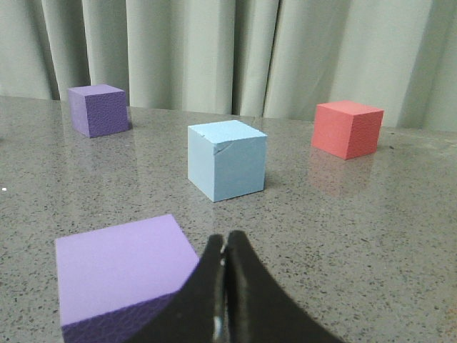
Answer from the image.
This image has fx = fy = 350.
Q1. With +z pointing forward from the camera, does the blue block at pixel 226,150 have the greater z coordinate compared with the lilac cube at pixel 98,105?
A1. no

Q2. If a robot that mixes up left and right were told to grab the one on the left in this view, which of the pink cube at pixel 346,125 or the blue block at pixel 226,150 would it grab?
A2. the pink cube

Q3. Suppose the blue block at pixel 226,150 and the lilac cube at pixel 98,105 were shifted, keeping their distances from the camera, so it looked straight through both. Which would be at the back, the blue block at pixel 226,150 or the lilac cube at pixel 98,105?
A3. the lilac cube

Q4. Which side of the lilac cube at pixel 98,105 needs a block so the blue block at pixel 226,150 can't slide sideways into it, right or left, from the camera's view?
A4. right

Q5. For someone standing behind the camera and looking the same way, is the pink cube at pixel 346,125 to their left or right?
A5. right

